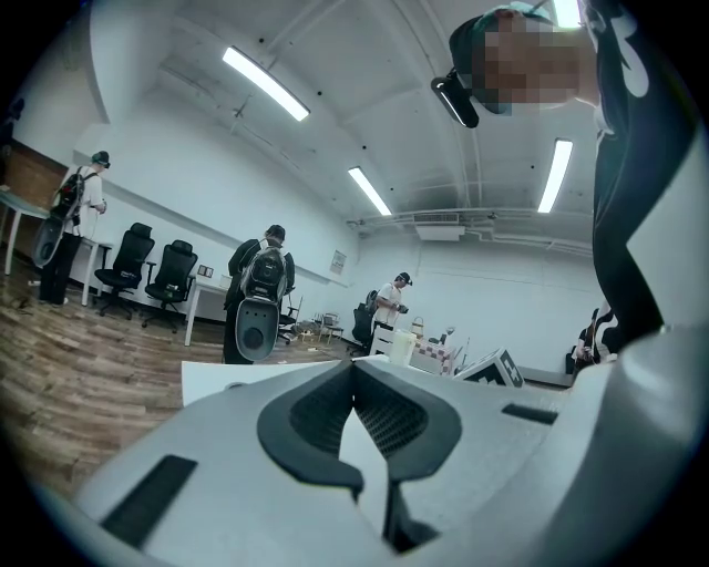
Work out how far point (409,165) is from the camera's viewpoint.
(A) 4.35m
(B) 2.32m
(B)
Let me know whether point (337,167) is farther from the camera than 1.2m.
(A) Yes
(B) No
(A)
Out of point (396,168) and point (289,227), which is closer in?
(A) point (396,168)
(B) point (289,227)
(A)
Is point (449,162) more in the foreground than point (353,186)?
(A) No
(B) Yes
(B)
